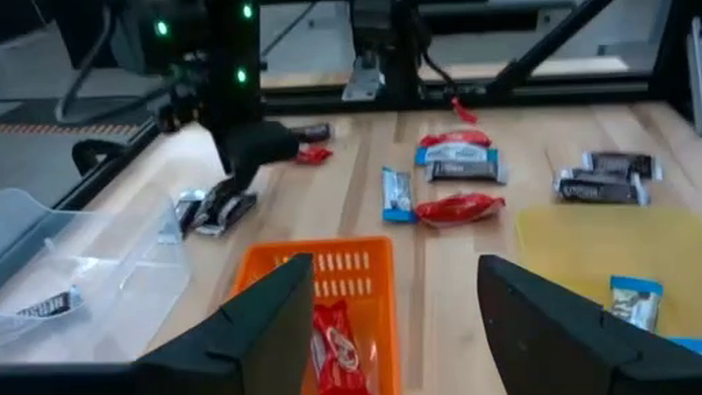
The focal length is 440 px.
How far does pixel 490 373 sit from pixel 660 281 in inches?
6.35

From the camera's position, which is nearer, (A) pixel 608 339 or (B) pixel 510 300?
(A) pixel 608 339

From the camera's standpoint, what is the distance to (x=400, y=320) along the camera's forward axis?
34.2cm

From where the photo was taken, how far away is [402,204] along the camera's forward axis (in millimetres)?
446

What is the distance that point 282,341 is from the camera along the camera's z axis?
0.07 metres

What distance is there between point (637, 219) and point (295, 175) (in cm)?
35.5

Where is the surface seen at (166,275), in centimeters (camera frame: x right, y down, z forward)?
(-17.2, 7.3, 41.3)

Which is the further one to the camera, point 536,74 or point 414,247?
point 536,74

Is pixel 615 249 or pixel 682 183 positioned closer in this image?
pixel 615 249

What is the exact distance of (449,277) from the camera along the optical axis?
374 mm

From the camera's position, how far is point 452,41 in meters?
0.95

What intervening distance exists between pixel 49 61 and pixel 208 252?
548.4 cm

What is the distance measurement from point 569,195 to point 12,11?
645.3cm

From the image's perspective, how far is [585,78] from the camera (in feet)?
2.11

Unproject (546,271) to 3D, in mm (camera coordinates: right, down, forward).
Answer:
(160, 61, 359)

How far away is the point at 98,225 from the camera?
49.1cm

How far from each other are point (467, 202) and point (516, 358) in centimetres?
35.0

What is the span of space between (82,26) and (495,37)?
4.62 meters

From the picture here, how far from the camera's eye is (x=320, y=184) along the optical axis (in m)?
0.51

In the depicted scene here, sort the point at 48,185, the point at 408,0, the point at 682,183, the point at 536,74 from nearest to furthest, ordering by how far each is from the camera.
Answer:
the point at 682,183
the point at 408,0
the point at 536,74
the point at 48,185

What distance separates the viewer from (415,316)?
34.4 centimetres

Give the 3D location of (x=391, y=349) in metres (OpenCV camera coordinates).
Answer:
(0.023, 0.088, 0.256)

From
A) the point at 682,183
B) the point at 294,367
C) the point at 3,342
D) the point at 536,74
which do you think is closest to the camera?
the point at 294,367
